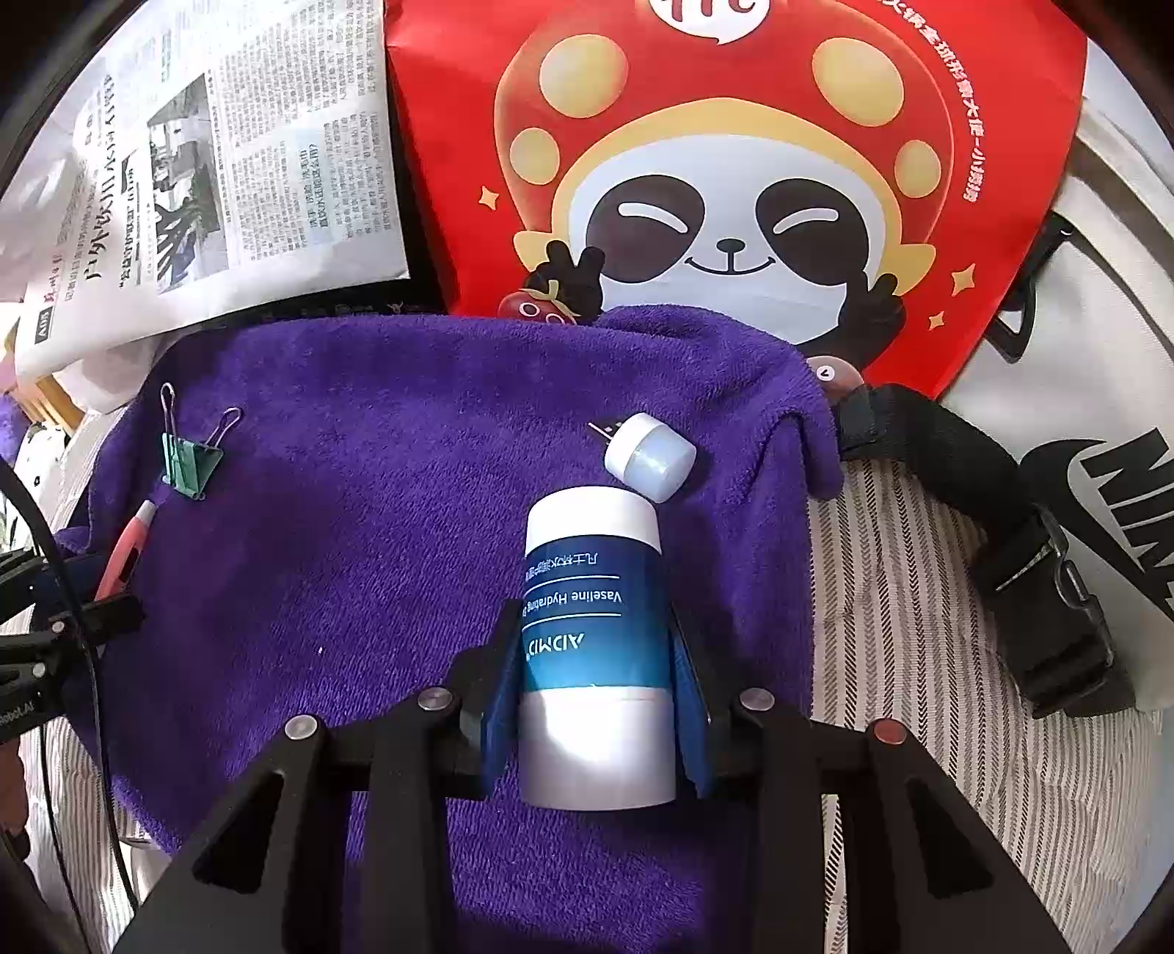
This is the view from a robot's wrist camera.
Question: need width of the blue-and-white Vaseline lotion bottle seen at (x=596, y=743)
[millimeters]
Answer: 33mm

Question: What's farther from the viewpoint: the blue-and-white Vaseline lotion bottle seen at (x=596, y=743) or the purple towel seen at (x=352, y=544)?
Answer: the purple towel

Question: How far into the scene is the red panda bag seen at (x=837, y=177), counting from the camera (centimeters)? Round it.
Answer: 10cm

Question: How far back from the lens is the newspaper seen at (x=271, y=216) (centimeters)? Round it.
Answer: 12cm

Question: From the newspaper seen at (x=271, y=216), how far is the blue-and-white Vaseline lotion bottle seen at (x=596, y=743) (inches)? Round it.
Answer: 8in

